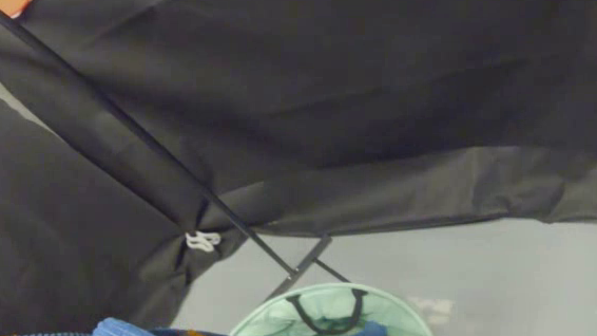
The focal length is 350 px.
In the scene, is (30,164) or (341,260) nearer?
(30,164)

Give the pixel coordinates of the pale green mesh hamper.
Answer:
[405,322]

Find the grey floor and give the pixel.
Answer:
(521, 280)

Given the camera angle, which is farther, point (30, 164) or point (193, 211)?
point (193, 211)

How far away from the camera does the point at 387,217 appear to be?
97.5cm

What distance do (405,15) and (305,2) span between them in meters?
0.158

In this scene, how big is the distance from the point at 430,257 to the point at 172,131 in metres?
0.760

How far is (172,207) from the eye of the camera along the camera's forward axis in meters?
0.987

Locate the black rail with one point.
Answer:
(78,79)

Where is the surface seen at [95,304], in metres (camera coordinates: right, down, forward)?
(-0.652, 0.528, 0.886)

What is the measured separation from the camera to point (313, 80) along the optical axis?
0.616 meters

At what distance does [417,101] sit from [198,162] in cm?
58.3

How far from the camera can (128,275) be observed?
978 millimetres

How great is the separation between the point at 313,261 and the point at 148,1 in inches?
33.78

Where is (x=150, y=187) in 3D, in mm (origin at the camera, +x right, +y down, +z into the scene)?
(-428, 62, 905)

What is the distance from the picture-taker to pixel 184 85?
2.010 ft

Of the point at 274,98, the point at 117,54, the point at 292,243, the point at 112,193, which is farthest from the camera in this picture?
the point at 292,243

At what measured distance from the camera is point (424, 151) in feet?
2.665

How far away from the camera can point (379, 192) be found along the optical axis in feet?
3.104

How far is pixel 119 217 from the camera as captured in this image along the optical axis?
909 millimetres
